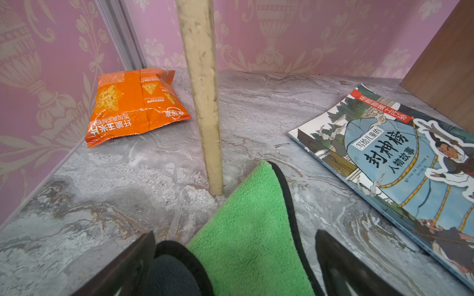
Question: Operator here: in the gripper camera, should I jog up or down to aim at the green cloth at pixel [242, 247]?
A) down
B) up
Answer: A) down

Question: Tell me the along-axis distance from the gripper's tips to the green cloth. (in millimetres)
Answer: 24mm.

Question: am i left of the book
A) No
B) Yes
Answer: B) Yes

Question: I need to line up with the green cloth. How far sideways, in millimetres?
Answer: 6mm right.

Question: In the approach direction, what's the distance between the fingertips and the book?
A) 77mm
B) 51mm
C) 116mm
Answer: C) 116mm

